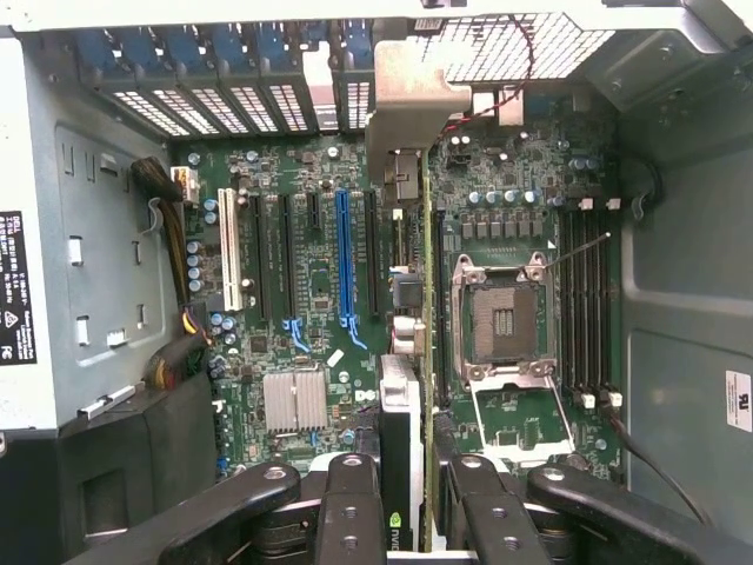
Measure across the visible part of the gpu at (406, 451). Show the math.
True span ≈ 1.2 cm
Edges: (380, 453), (422, 451)
Span in the image = √((422 − 380)² + (453 − 451)²) = 42 px
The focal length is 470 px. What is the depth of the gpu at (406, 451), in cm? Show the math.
Depth = focal length × true span / span in the image = 470 × 1.2 / 42 = 13.4 cm
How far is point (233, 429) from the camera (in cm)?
34.6
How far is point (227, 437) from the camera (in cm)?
34.6
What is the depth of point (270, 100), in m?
0.262
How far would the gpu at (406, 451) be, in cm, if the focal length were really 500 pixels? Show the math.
Depth = focal length × true span / span in the image = 500 × 1.2 / 42 = 14.3 cm
